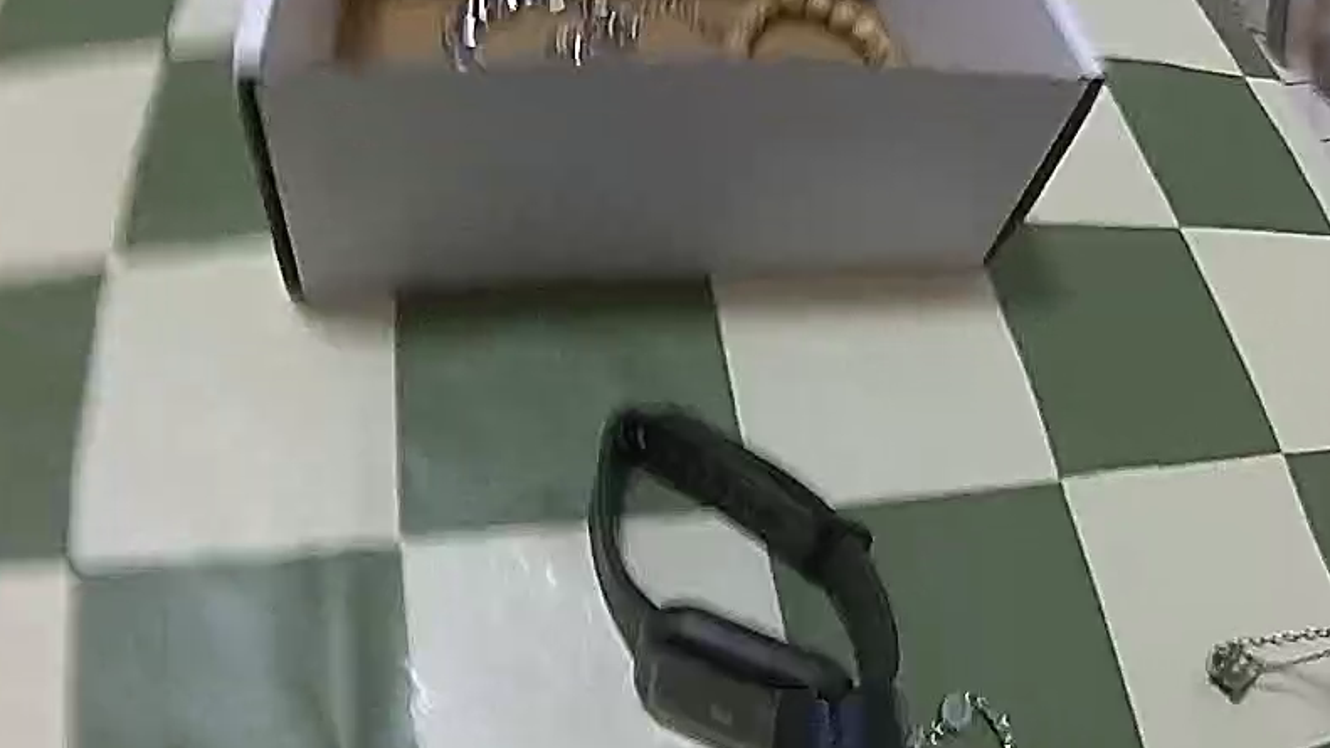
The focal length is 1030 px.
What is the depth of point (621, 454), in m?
0.20
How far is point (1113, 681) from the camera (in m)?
0.22
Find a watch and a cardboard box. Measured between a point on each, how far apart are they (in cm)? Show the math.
Watch: pixel (710, 674), depth ≈ 17.0 cm
Cardboard box: pixel (673, 158), depth ≈ 20.6 cm
Offset across the image ≈ 9.8 cm
Depth offset = 20.6 - 17.0 = 3.6 cm
Distance = sqrt(offset across the image^2 + depth offset^2) = sqrt(9.8^2 + 3.6^2) = 10.4 cm
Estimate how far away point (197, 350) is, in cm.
20.1
